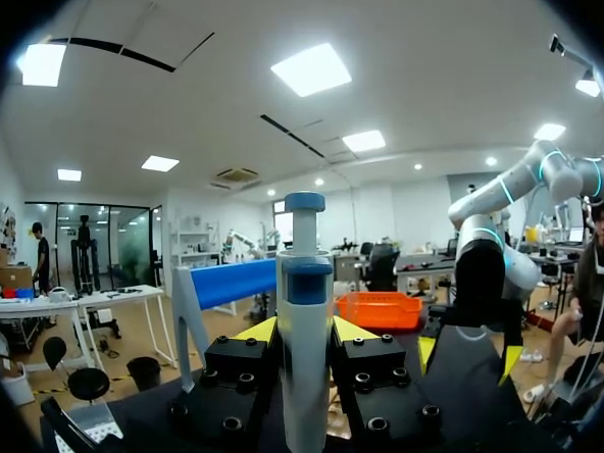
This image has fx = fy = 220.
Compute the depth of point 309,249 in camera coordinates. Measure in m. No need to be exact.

0.09m.

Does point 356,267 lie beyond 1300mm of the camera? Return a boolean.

true

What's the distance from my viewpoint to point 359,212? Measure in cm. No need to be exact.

Approximately 556cm.

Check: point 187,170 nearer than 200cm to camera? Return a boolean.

false

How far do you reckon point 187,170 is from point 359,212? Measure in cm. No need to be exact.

I get 424cm.

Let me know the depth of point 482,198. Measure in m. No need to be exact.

The camera is 0.47m from point 482,198.

